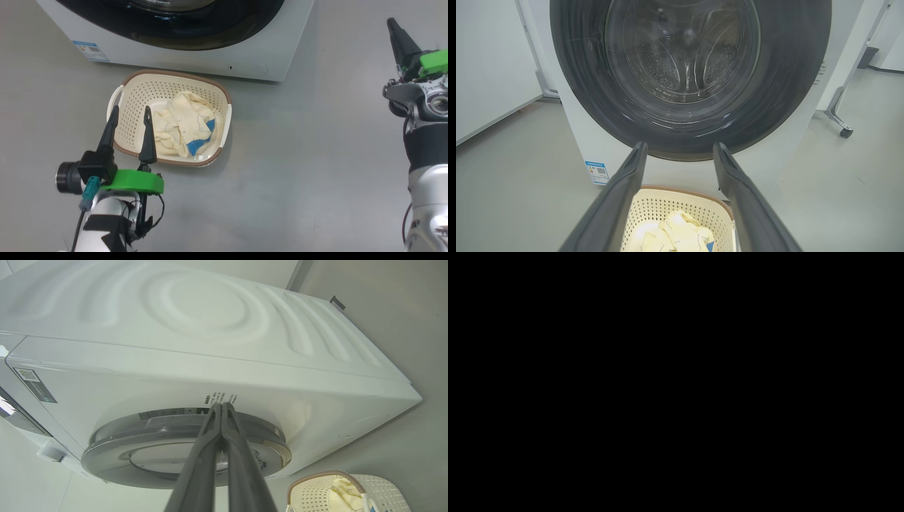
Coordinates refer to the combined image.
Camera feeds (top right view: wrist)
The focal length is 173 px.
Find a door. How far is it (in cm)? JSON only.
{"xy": [788, 70], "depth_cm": 28.8}
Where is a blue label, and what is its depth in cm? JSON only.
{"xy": [597, 171], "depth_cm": 54.7}
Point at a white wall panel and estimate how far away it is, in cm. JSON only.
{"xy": [487, 70], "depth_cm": 77.8}
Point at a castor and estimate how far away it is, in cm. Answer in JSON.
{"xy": [847, 133], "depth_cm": 90.0}
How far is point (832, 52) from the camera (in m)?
0.287
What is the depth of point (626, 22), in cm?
33.2
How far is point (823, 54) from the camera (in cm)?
25.7
